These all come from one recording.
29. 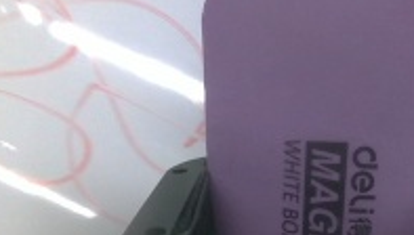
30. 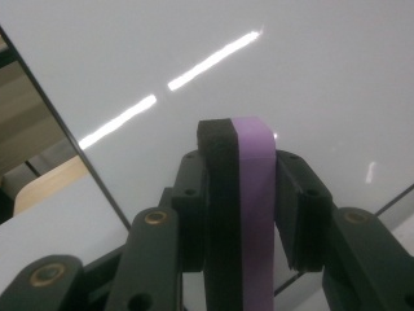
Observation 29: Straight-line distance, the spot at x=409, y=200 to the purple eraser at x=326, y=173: 1.7 centimetres.
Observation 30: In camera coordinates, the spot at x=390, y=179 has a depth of 19.7 centimetres.
